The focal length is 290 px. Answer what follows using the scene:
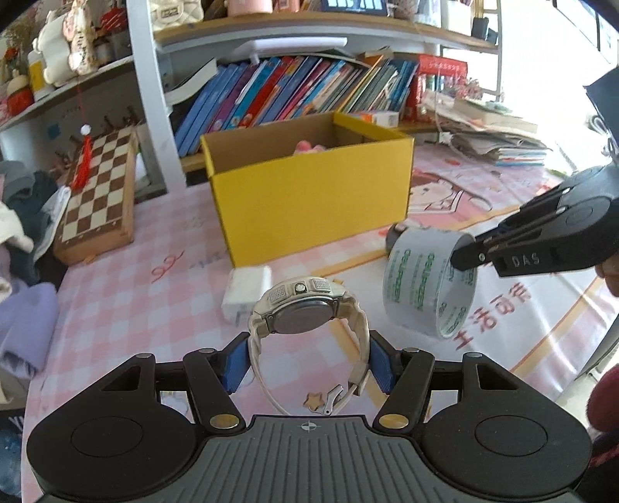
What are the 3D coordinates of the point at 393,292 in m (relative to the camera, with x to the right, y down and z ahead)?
(0.058, 0.018, 0.196)

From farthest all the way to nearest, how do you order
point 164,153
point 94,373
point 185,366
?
point 164,153 > point 94,373 > point 185,366

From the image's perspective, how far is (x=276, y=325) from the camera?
14.4cm

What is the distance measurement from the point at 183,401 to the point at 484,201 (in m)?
0.514

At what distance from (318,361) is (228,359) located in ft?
0.470

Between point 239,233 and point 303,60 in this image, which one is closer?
point 239,233

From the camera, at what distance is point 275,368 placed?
229mm

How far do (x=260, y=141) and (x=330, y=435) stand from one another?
46.7 centimetres

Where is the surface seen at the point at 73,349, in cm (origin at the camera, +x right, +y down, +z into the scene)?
(-27.5, 9.5, 24.1)

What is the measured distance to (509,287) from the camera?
273 millimetres

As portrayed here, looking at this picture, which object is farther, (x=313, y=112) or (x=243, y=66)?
(x=313, y=112)

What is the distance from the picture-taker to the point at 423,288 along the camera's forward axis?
0.584 ft

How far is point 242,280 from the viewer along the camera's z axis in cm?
27.5

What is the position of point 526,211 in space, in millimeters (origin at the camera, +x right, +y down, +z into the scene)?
(169, -44, 177)

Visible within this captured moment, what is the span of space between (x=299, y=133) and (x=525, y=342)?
0.452 m

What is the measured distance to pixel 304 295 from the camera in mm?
141

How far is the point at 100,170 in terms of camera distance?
1.320 feet

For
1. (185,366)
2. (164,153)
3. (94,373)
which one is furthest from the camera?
(164,153)

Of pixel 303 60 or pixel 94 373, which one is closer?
pixel 94 373

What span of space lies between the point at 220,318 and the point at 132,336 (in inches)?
4.08

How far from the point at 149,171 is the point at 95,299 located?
36.8 cm

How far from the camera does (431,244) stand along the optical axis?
182 mm

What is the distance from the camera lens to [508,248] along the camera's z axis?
0.425 ft
